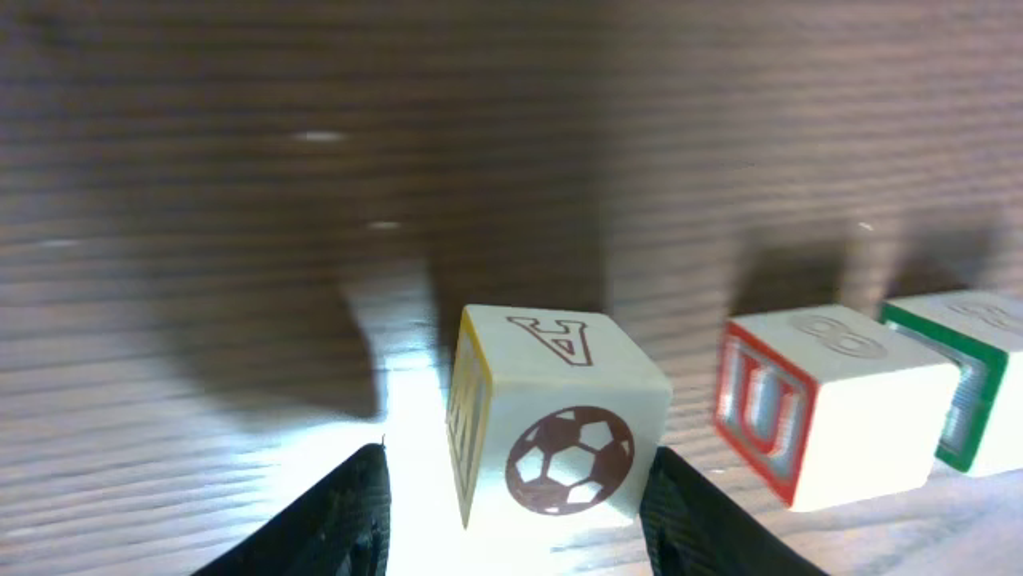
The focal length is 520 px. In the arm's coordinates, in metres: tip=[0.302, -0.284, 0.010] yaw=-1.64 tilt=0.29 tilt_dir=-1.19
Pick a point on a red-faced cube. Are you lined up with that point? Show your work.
Red-faced cube: at (836, 391)
Going straight down, the gripper lands at: (511, 473)
Offset right in the image ≈ 0.056 m
Offset up in the image ≈ 0.018 m
Image right, in the arm's axes = (cos(yaw), sin(yaw)) = (cos(-1.64), sin(-1.64)) = (-0.069, -0.998)
Image up, in the arm's axes = (-sin(yaw), cos(yaw)) = (0.998, -0.069)
Move = offset right × image right + offset up × image up = 0.056 × (-0.069, -0.998) + 0.018 × (0.998, -0.069) = (0.014, -0.057) m
Target = tip + move = (0.302, -0.284) + (0.014, -0.057) = (0.316, -0.341) m
Distance to move = √(0.014² + (-0.057)²) = 0.059 m
Lined up (within 0.02 m)? 0.059 ≥ 0.02, so no
